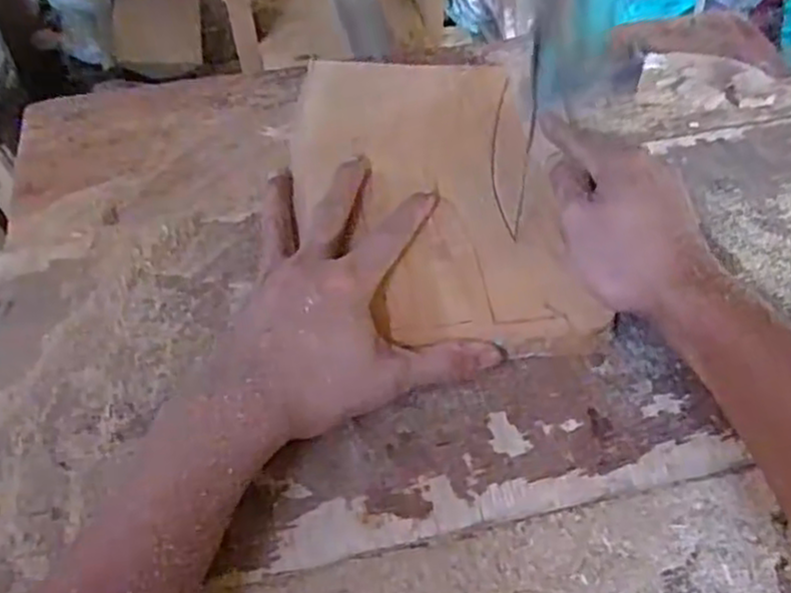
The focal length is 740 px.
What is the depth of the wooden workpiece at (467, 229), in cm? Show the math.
Endpoints: (310, 63), (584, 350)
True span: about 25.3 cm
Span in the image = sqrt((584 - 310)^2 + (350 - 63)^2) = 397 px
Depth = focal length * true span / span in the image = 740 * 25.3 / 397 = 47.2 cm
